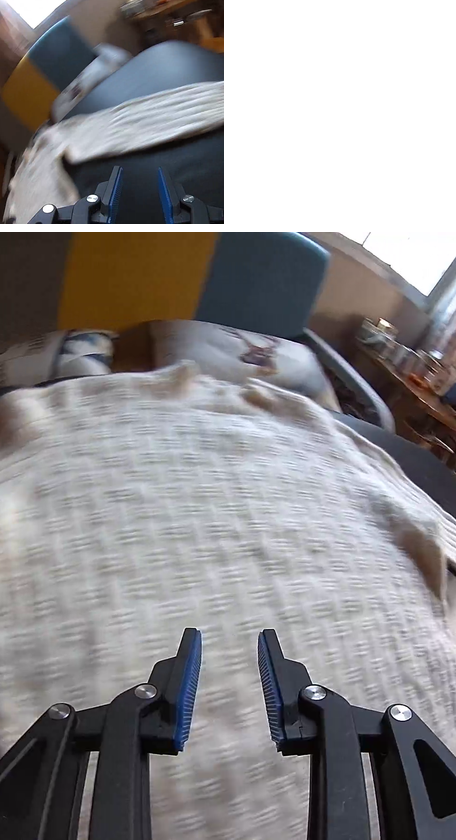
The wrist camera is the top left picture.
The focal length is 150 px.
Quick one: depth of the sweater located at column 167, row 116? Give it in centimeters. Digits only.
21.8
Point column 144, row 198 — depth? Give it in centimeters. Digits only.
16.4
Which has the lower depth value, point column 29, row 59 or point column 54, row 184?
point column 54, row 184
